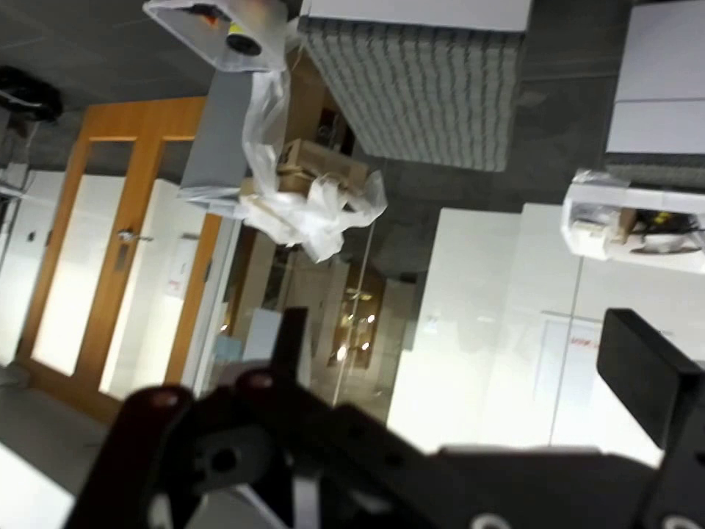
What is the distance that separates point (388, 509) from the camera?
0.251 ft

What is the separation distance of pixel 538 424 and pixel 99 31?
3424mm

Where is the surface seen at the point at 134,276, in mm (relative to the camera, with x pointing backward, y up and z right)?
(-3714, -84, -1505)

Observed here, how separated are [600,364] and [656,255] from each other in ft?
5.716

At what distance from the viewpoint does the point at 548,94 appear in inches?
89.33

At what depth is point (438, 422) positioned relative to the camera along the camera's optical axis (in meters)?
3.972

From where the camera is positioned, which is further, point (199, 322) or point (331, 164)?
point (199, 322)

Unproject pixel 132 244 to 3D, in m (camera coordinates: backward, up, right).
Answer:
(-3.580, 0.134, -1.460)

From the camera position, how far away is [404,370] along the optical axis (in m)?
4.257

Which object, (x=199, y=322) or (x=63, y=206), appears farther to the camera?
(x=63, y=206)

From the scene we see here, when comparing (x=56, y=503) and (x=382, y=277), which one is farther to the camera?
(x=382, y=277)

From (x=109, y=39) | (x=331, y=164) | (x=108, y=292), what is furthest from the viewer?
(x=108, y=292)

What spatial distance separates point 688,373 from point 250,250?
3637 mm

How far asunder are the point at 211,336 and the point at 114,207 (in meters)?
1.656

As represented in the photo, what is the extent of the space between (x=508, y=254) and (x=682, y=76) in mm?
2561

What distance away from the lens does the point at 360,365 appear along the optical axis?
15.136 ft

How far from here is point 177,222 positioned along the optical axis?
4.083 meters

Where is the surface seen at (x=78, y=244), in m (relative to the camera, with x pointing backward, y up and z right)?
(-4.204, 0.157, -2.132)

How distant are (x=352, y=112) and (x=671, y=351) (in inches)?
57.92

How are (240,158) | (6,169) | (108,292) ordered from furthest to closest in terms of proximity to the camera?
(6,169) > (108,292) > (240,158)

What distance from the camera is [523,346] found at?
3611 millimetres

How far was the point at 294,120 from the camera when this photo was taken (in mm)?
2239

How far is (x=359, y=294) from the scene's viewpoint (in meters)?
4.718
